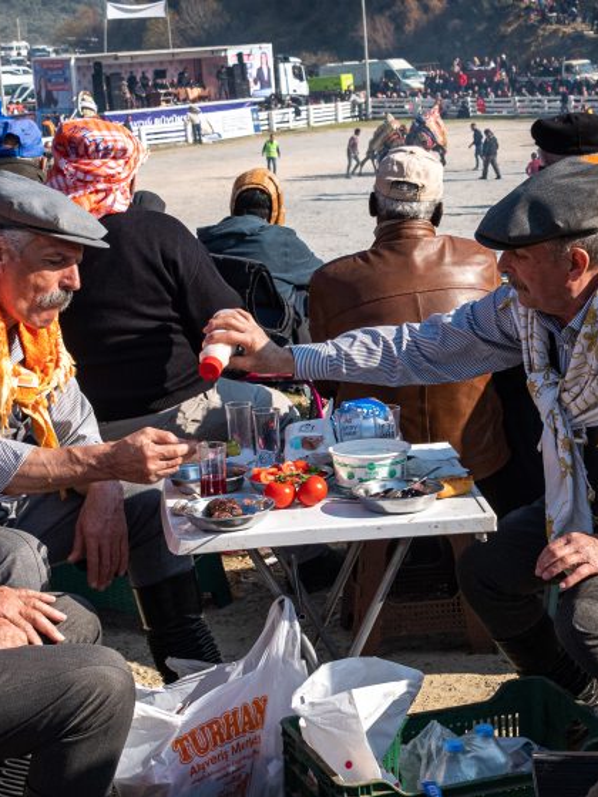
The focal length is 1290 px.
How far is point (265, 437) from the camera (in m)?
4.152
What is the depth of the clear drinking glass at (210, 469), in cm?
378.7
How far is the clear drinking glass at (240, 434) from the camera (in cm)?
417.6
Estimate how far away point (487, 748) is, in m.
3.270
